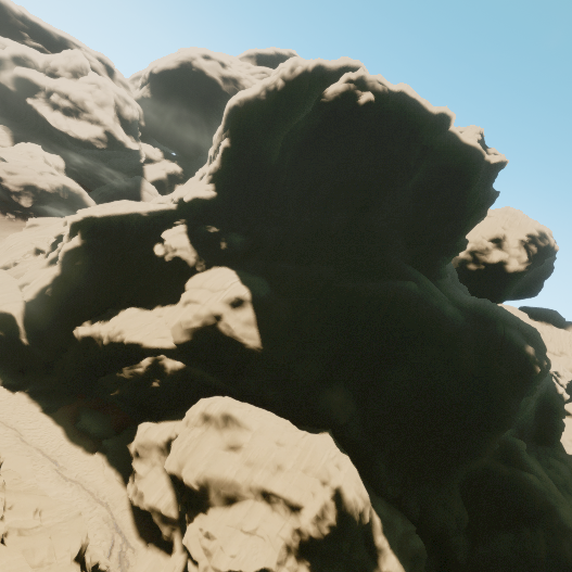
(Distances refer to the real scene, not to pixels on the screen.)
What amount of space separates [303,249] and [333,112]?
14541 millimetres

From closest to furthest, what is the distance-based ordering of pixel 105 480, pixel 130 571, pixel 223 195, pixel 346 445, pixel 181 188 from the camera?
1. pixel 130 571
2. pixel 105 480
3. pixel 346 445
4. pixel 223 195
5. pixel 181 188

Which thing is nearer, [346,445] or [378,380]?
[346,445]

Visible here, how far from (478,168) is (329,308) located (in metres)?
25.7

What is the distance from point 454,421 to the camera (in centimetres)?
3109

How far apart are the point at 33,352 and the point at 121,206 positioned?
16.8 metres

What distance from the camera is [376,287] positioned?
38.5m

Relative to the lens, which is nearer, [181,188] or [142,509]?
[142,509]

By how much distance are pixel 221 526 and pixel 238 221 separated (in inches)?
1176

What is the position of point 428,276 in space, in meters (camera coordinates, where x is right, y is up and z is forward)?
(19.02, 1.27, 45.05)

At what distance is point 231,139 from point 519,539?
49064 millimetres

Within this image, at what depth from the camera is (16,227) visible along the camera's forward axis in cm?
5789

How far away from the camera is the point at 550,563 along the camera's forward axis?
27.7 m

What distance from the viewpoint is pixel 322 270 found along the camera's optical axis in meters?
39.5

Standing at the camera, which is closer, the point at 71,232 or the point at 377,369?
the point at 377,369

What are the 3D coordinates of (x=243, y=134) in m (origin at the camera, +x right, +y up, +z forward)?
(-4.40, 16.37, 38.78)

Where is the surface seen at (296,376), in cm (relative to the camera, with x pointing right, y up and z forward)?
(116, -874, 3319)

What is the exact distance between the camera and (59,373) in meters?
35.4

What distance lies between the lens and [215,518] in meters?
20.2

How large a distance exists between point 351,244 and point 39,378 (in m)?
35.4

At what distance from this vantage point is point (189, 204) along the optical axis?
3957 centimetres

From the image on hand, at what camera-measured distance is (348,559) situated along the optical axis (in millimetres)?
22021

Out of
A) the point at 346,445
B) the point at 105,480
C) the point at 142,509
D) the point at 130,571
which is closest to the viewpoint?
the point at 130,571
